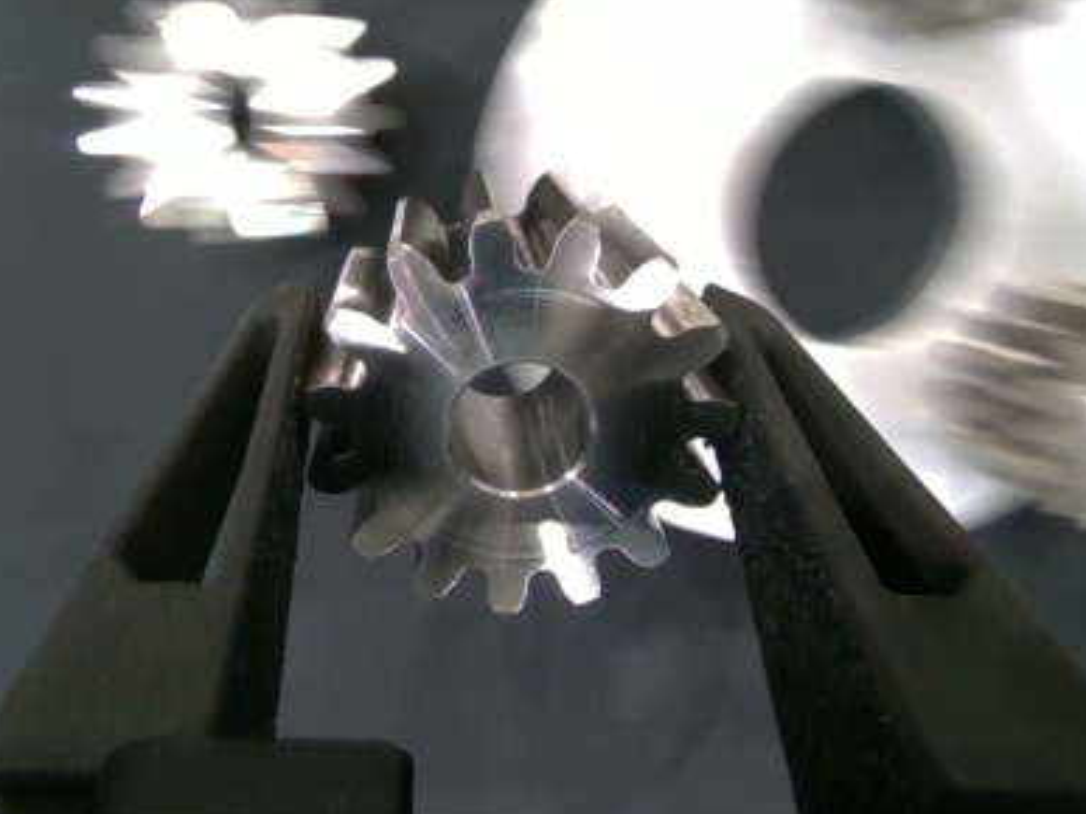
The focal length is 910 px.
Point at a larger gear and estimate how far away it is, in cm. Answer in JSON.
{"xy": [514, 397], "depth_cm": 11.6}
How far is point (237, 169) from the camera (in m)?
0.148
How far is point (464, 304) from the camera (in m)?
0.100
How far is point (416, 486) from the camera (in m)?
0.106
